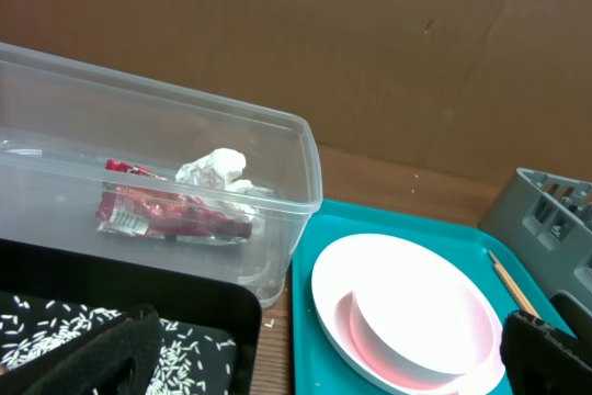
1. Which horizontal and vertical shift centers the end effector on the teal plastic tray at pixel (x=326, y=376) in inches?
0.2 to the left, then 6.4 down
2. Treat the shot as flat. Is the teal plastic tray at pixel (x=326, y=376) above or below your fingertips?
below
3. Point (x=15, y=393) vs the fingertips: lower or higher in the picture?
lower
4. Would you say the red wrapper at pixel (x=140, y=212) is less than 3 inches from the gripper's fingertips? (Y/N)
N
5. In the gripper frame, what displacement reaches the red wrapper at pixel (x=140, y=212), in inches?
5.0 to the left, then 1.5 down, then 5.3 forward
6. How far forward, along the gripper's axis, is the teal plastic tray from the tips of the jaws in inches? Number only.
4.3
